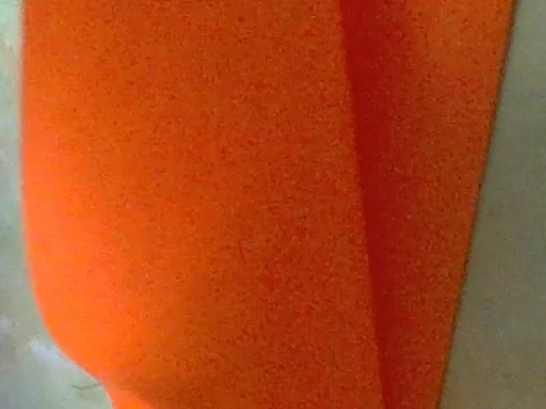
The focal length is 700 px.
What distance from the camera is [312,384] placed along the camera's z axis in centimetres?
7.4

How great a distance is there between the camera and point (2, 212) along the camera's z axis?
0.463 feet

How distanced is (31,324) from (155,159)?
8.4cm

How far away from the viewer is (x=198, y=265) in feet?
0.24

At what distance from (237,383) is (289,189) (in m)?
0.02

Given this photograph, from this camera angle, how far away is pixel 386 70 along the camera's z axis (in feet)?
0.22

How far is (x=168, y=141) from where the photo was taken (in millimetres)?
73

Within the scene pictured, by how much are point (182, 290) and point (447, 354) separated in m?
0.03

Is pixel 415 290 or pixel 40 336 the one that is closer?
pixel 415 290

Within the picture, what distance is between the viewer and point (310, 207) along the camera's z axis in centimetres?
7.2

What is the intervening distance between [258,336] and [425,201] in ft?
0.07

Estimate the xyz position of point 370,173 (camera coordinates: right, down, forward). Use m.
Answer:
(0.010, -0.003, 0.071)

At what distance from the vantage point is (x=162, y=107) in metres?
0.07

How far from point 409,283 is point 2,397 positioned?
5.10 inches

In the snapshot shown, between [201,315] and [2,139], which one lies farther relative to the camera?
[2,139]

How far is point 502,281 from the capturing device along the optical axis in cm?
6.4

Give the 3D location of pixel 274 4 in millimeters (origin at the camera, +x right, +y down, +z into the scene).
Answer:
(0, -19, 70)

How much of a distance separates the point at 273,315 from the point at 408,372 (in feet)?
0.05

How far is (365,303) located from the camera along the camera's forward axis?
0.238 ft

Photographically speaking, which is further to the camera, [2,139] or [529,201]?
[2,139]

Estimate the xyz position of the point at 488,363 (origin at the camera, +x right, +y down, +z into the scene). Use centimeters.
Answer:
(2.0, 1.5, 6.7)
